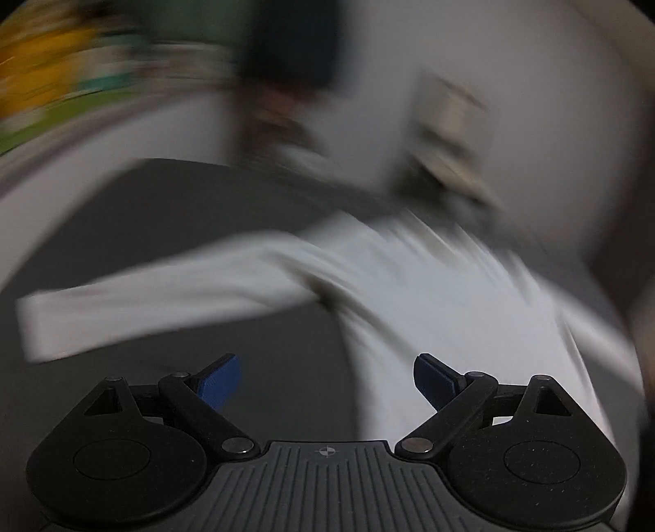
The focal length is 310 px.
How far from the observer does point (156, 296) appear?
31.9 centimetres

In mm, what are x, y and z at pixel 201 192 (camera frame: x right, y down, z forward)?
(-220, -168, 506)

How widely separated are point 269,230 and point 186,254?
13.8cm

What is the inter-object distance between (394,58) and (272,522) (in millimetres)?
1855

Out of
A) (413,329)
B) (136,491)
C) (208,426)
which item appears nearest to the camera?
(136,491)

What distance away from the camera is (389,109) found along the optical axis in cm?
152.4

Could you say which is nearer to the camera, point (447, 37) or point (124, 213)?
point (124, 213)

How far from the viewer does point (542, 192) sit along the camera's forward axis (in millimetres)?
1761

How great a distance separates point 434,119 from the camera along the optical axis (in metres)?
1.505

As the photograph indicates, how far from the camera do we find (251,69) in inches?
40.73

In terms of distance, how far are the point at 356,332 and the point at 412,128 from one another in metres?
1.648

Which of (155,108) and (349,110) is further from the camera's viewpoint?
(349,110)

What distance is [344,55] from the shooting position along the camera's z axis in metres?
1.106

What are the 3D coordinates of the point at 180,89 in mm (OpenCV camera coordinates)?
(-459, -628, 755)

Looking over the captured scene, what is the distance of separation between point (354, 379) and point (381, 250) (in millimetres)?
255

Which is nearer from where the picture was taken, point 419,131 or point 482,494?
point 482,494

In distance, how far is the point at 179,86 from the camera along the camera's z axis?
0.738 m

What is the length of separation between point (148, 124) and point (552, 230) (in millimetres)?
2679

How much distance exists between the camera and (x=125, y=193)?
1.481 ft

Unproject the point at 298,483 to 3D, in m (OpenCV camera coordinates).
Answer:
(-0.005, 0.039, 0.051)

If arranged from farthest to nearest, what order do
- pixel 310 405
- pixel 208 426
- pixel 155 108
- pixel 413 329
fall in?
pixel 155 108
pixel 413 329
pixel 310 405
pixel 208 426

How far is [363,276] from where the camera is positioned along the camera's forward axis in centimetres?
44.4

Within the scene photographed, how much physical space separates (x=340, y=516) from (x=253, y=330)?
0.295 metres
